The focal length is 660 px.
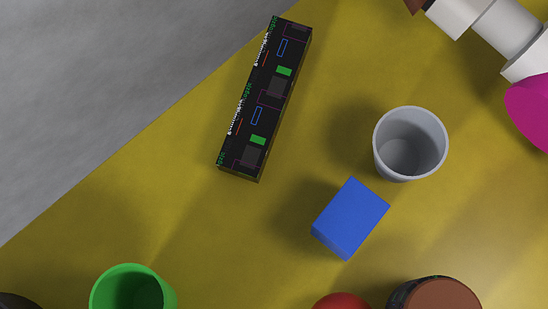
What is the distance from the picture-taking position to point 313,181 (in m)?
0.730

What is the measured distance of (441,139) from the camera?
66.1cm

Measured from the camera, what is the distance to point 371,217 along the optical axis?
642 mm

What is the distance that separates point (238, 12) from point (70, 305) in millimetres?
874

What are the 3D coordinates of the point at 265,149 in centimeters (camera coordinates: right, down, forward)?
(-0.9, -0.5, 70.5)

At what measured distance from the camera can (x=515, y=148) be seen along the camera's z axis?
0.731 m

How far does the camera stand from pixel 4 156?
1.199 meters

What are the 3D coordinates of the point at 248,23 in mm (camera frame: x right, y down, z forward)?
(-58, -303, 1518)

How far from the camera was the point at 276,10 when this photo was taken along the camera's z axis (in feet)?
5.182

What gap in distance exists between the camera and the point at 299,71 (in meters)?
0.754

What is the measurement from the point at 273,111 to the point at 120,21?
1.679 ft

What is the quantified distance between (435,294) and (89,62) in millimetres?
791

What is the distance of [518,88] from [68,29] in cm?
69.2

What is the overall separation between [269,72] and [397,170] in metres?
0.178

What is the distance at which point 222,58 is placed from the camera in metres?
1.571

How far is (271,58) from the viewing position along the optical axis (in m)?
0.728

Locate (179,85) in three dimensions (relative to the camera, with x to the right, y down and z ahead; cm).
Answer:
(-21.7, -15.9, 151.9)

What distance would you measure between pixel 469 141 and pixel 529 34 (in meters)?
0.143
